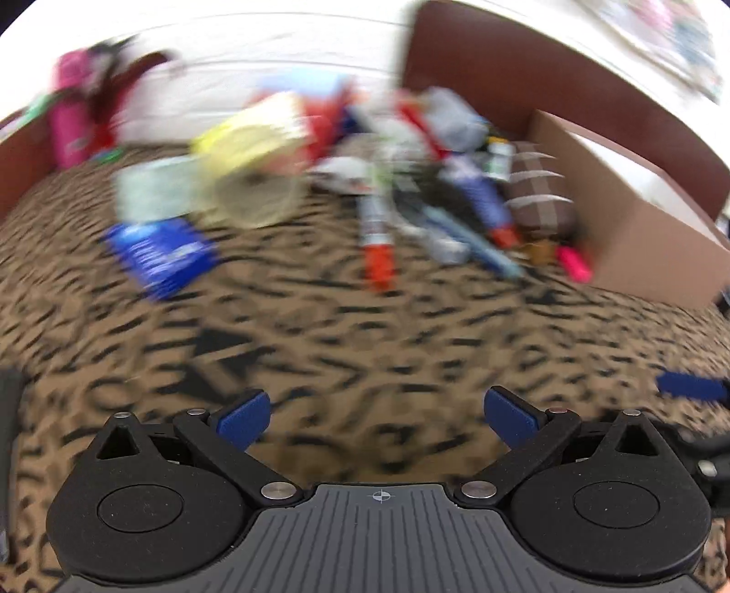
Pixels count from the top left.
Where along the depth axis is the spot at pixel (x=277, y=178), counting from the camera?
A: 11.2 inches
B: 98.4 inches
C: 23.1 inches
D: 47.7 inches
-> A
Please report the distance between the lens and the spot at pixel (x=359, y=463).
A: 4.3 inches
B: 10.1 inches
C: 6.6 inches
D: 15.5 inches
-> C
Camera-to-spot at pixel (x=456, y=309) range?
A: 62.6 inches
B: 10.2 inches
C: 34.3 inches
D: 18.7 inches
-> B
